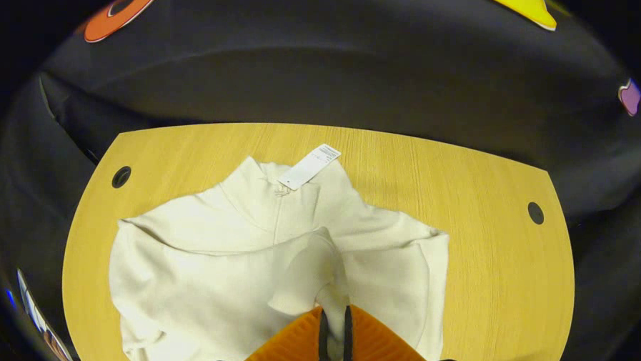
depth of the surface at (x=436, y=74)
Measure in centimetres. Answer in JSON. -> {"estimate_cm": 22.0}
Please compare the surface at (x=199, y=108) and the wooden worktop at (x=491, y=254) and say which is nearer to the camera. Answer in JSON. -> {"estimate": "wooden worktop at (x=491, y=254)"}
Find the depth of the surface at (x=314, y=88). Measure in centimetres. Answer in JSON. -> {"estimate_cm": 27.4}
